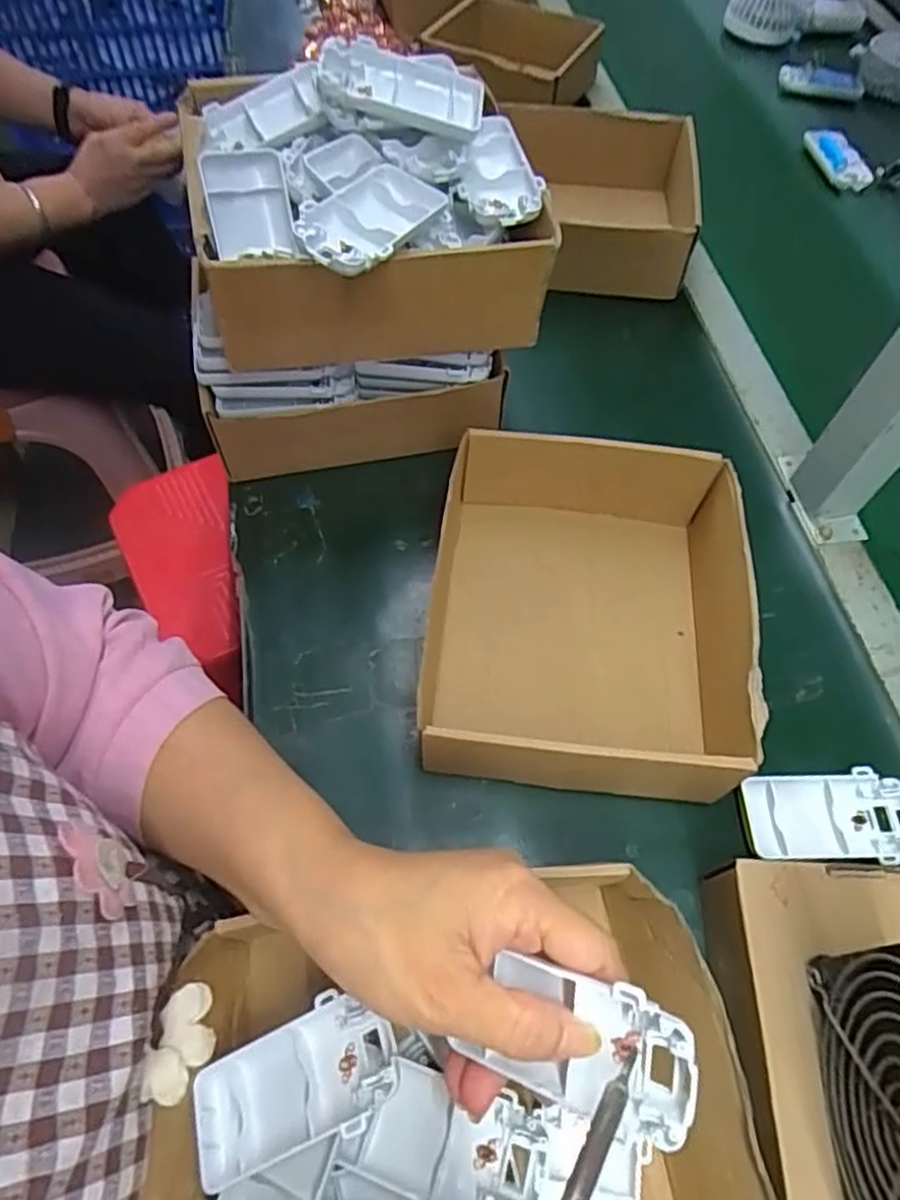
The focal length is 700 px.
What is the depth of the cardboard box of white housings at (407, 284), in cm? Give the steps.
Edges: (193, 229), (560, 229)
Real size ~ 23.5 cm
Size in the image = 560 - 193 = 367 px
Distance from the camera = focal length * real size / size in the image = 700 * 23.5 / 367 = 44.8 cm
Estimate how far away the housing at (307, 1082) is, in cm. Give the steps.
Edges: (314, 1003), (314, 1195)
Real size ~ 8.2 cm
Size in the image = 1195 - 1003 = 192 px
Distance from the camera = focal length * real size / size in the image = 700 * 8.2 / 192 = 29.9 cm
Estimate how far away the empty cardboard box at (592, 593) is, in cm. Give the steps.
Edges: (592, 438), (592, 792)
Real size ~ 21.7 cm
Size in the image = 792 - 438 = 354 px
Distance from the camera = focal length * real size / size in the image = 700 * 21.7 / 354 = 42.9 cm
